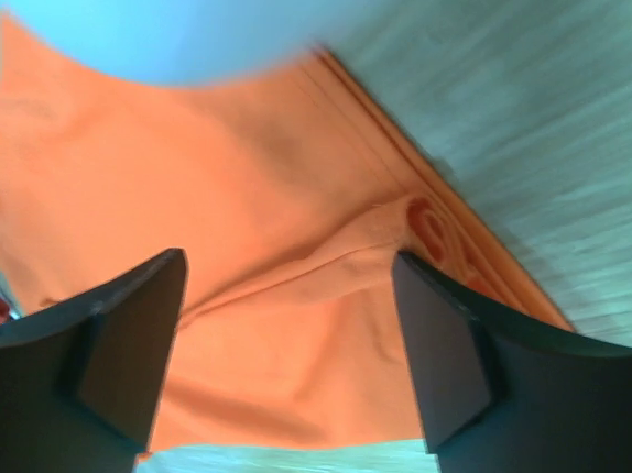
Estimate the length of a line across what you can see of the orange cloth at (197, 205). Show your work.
Physical size ≈ 28.3 cm
Edges: (58, 54), (411, 438)
Apparent size = √((411 − 58)² + (438 − 54)²) = 522 px
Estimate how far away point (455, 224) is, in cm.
14.8
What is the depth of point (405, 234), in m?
0.155
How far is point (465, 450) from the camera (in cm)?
8.6
